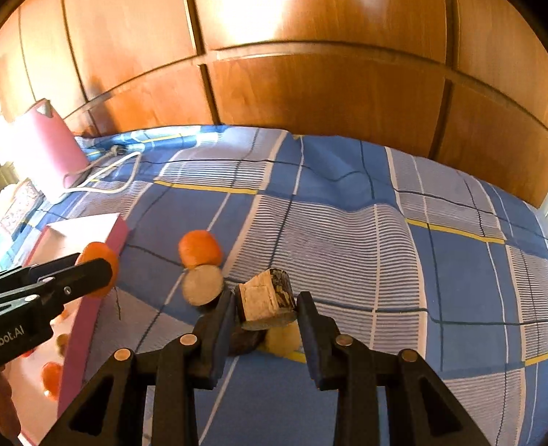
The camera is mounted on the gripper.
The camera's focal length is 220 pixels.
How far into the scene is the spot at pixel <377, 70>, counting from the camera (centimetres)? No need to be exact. 25 centimetres
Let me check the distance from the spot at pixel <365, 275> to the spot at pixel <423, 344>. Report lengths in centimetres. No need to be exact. 8 centimetres
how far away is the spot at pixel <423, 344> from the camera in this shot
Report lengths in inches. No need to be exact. 5 inches
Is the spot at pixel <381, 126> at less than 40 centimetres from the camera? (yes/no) Yes
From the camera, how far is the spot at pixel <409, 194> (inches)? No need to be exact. 9 inches
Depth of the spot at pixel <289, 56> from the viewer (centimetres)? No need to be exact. 27 centimetres
